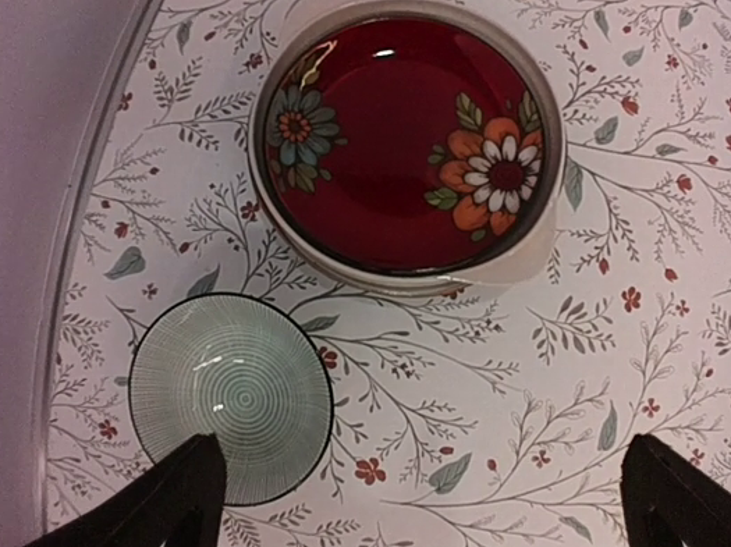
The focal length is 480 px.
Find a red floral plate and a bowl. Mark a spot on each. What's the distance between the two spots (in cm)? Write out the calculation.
Red floral plate: at (405, 156), depth ~ 26.6 cm
Bowl: at (226, 366), depth ~ 25.7 cm
Offset across the image ~ 16.2 cm
Depth offset = 26.6 - 25.7 = 0.9 cm
Distance = sqrt(offset across the image**2 + depth offset**2) = sqrt(16.2**2 + 0.9**2) = 16.2 cm
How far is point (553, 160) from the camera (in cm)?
26.6
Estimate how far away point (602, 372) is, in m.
0.292
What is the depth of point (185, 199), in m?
0.291
